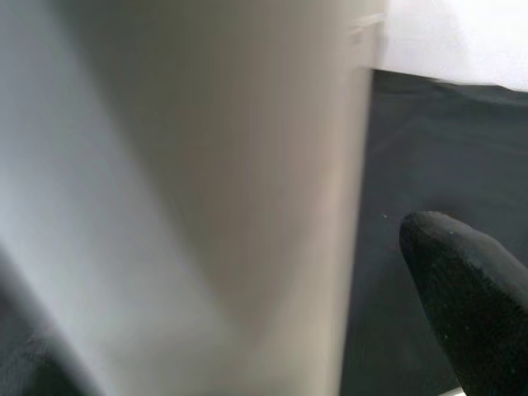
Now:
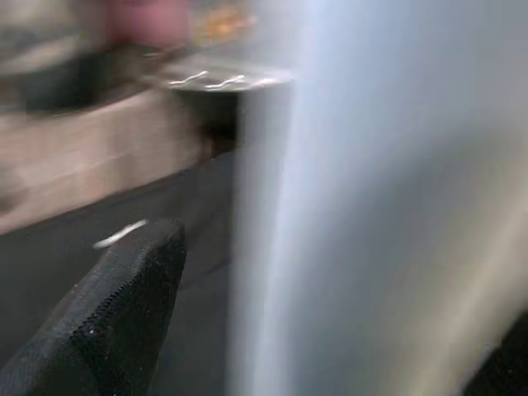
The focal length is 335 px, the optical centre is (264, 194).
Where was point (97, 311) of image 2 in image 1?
moved
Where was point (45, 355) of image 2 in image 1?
on the gripper
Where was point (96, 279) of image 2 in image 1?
on the gripper
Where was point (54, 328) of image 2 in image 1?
on the gripper
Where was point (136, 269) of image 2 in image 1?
on the gripper
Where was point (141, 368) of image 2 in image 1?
on the gripper
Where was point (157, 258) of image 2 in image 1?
on the gripper
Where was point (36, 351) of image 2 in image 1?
on the gripper
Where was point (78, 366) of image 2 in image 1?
on the gripper
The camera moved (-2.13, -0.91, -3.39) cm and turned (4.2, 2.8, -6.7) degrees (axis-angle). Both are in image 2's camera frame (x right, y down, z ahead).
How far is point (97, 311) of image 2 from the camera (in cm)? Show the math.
In image 1: it moved, so can't triangulate
Depth ≈ 6.0 cm
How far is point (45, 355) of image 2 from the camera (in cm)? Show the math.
In image 1: it moves with the camera, so can't triangulate
Depth ≈ 5.2 cm
